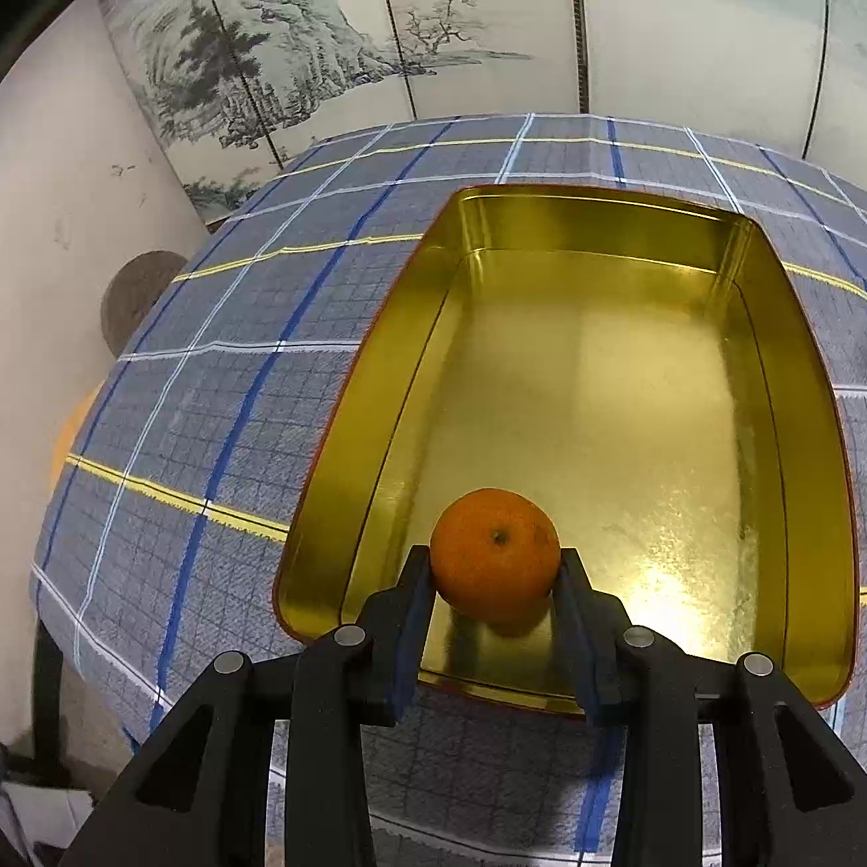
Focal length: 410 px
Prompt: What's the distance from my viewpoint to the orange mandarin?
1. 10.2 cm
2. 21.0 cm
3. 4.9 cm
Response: 1. 10.2 cm

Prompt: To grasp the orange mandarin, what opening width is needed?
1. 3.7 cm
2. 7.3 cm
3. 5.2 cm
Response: 1. 3.7 cm

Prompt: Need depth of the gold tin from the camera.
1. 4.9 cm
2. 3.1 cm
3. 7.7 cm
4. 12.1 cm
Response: 4. 12.1 cm

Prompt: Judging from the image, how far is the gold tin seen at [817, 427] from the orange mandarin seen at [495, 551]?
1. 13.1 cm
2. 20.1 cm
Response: 1. 13.1 cm

